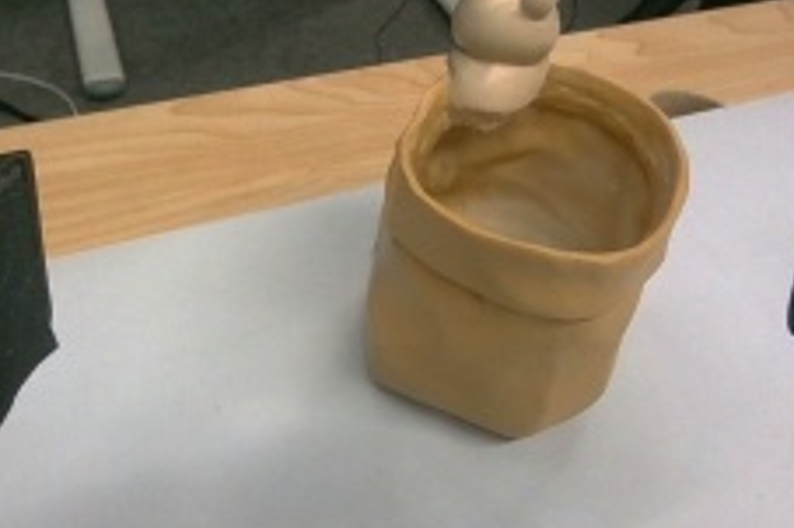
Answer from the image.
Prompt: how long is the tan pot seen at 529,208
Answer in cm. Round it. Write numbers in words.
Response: ten centimetres

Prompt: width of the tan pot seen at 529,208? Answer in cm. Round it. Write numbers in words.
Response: six centimetres

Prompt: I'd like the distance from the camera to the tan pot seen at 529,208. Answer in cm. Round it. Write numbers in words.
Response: twenty-three centimetres

